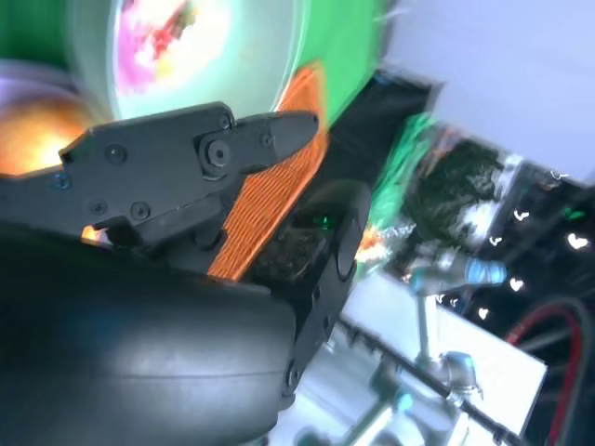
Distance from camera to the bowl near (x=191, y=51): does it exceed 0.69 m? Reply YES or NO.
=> NO
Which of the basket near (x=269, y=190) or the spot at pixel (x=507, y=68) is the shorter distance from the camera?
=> basket near (x=269, y=190)
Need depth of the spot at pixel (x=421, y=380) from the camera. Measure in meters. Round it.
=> 0.8
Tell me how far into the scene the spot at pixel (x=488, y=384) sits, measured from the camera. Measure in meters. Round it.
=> 1.8
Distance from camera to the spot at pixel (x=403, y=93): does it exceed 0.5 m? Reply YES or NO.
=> YES
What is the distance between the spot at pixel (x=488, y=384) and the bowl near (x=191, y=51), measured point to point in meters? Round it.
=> 2.0
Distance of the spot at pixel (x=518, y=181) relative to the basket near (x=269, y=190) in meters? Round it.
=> 5.5
